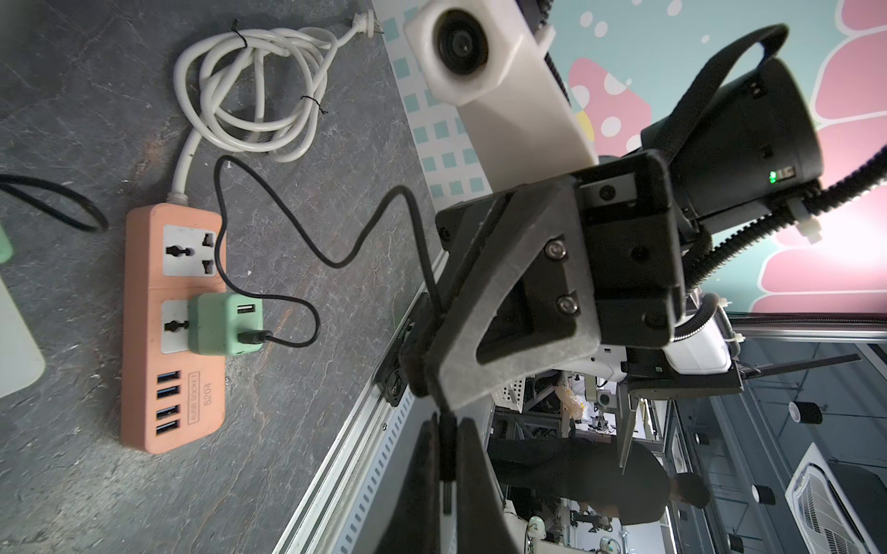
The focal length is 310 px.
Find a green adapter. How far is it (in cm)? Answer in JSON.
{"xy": [226, 314], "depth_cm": 20.6}
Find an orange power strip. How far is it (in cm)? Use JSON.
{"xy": [171, 382], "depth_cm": 21.1}
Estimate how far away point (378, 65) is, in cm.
51.9
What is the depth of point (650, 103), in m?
0.51
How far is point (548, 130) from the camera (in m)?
0.13
